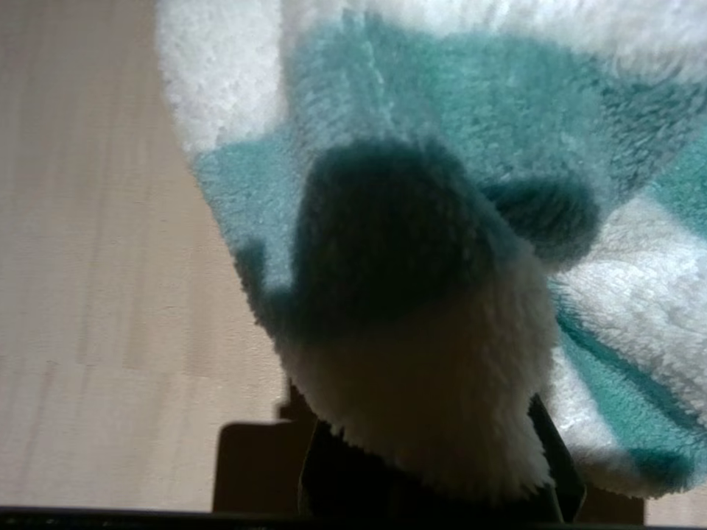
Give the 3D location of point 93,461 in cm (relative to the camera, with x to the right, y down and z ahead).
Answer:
(-7.6, 5.7, 14.0)

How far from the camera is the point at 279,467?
0.135 m

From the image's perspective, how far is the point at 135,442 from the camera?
0.459ft

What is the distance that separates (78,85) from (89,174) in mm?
34

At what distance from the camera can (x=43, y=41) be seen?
17.3 cm

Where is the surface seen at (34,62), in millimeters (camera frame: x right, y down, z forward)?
(-112, -71, 171)

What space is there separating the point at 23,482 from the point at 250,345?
7.8 centimetres

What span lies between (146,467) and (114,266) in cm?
6.2

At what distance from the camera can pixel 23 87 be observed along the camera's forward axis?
0.556 ft

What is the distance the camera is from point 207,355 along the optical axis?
0.142 m

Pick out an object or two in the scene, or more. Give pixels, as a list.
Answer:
- cloth (457, 244)

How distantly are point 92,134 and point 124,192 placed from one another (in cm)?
2.5

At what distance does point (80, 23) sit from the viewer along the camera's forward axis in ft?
0.565

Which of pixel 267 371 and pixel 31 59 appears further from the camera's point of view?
pixel 31 59

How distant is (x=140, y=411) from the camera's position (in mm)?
142

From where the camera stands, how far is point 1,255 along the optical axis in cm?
15.7

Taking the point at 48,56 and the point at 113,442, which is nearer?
the point at 113,442
